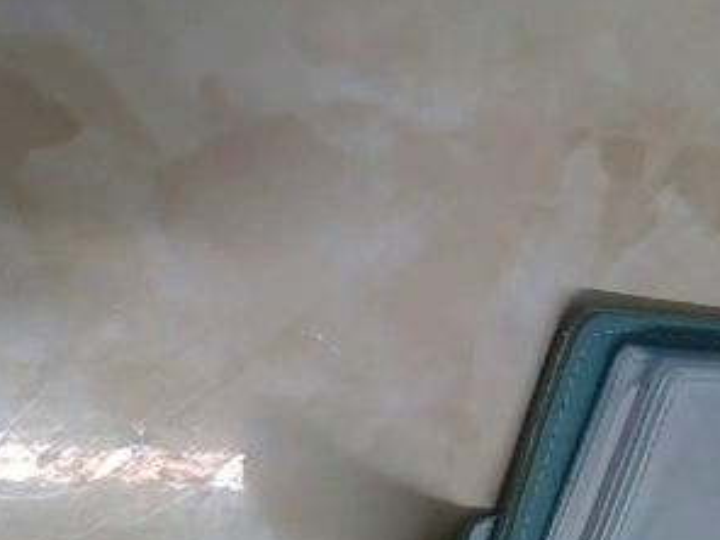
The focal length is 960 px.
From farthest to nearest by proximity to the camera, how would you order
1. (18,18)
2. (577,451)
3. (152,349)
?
(577,451) → (152,349) → (18,18)

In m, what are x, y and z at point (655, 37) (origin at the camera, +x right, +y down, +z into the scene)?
(0.046, -0.036, 0.157)

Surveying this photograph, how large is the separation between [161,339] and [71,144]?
3.0 centimetres

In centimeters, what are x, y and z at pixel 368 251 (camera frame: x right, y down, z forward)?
(0.1, -0.3, 14.3)

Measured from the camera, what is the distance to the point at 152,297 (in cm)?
12.8

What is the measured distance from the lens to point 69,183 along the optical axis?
117mm

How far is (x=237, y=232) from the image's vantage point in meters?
0.131

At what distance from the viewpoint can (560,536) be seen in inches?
6.90

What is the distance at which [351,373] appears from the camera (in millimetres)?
150

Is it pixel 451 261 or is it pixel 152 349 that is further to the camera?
pixel 451 261

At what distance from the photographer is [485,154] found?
0.486 ft

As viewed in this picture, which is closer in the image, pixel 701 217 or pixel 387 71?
pixel 387 71

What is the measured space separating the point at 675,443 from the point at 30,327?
117 mm

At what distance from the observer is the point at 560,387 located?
0.552ft

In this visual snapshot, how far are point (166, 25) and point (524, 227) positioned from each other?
2.68 inches

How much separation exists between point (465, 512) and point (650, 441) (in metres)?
0.035

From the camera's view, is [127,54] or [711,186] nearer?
[127,54]

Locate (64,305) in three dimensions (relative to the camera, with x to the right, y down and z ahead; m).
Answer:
(-0.039, 0.005, 0.122)

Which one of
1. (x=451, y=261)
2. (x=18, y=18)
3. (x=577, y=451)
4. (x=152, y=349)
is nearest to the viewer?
(x=18, y=18)

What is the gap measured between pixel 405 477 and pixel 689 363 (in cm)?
5.5

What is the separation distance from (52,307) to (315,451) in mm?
51

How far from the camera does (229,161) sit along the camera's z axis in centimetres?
12.7

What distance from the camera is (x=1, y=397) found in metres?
0.121
